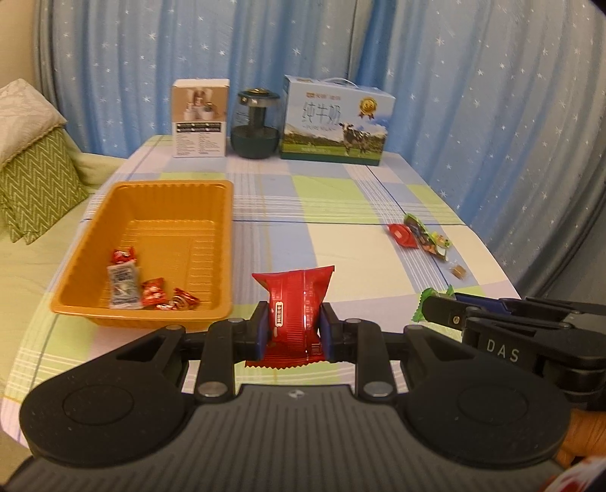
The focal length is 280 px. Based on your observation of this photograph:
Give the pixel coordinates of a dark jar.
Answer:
(256,125)

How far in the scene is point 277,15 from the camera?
68.7cm

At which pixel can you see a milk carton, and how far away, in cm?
(337, 121), 64.9 cm

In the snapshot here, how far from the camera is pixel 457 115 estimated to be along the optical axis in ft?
2.540

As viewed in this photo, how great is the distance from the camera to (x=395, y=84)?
0.743 metres

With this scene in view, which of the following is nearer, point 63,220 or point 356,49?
point 356,49

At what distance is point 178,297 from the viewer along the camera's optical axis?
0.312 m

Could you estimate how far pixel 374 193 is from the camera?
24.14 inches

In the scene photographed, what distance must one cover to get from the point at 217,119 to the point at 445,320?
2.030 feet

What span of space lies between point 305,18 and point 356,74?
0.892ft

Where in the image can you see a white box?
(200,117)

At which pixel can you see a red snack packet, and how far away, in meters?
(294, 303), 0.142 meters

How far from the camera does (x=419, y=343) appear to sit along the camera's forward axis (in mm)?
82

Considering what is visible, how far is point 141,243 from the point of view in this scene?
0.397 m

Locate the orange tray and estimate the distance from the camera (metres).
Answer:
[227,212], 0.385 metres

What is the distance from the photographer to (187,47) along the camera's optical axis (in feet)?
2.531

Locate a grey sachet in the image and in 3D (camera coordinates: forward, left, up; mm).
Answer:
(122, 284), at (307, 220, -57)

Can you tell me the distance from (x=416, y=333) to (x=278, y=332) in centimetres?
6.9

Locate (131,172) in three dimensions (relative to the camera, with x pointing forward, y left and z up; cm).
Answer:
(56.3, 37.9, 15.6)

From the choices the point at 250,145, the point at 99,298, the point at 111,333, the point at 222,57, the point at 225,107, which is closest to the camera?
the point at 111,333

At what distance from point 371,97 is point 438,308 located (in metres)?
0.599

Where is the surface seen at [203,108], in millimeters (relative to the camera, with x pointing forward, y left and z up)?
(578, 212, 301)

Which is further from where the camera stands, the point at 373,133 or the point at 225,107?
the point at 373,133
